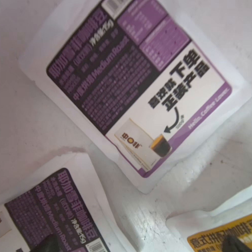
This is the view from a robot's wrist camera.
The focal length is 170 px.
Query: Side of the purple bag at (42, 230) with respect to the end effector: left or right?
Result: Left
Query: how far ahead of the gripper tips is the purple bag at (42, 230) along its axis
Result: 23 mm
